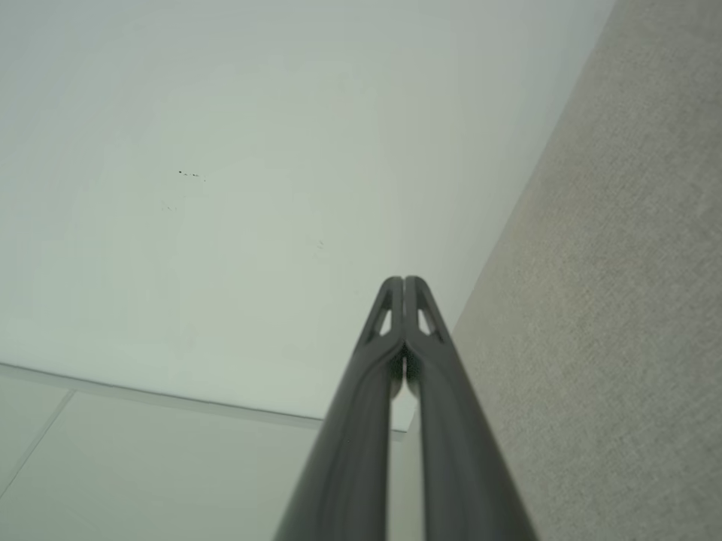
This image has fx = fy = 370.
Measured from the camera, pixel [535, 274] is 30.2 centimetres away.
Relative to the camera, pixel [523, 297] sits at a depth of 31.8 centimetres.
Pixel [543, 392] has a depth from the camera of 25.3 centimetres.
Comparing how far pixel [472, 211] and pixel [535, 208] are from the camera, the farther is pixel [472, 211].
Between pixel [567, 156] and pixel [556, 27], the greater distance from the camera belongs to pixel [556, 27].
